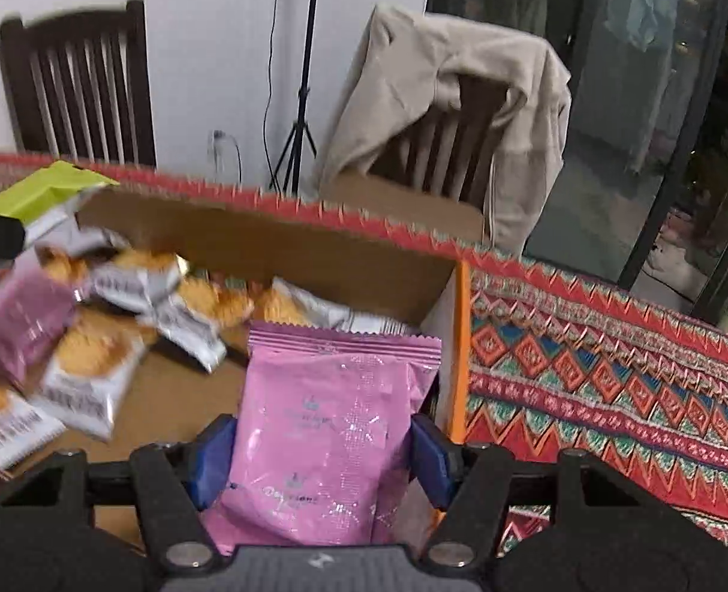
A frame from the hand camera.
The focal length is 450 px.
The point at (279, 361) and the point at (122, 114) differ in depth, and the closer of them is the point at (279, 361).
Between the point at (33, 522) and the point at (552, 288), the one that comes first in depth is the point at (33, 522).
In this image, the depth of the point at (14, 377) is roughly 20.5 cm.
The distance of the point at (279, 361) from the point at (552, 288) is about 33.5 cm.
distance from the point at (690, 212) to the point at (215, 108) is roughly 304.4 cm
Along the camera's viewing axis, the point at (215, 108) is 127.3 cm out.
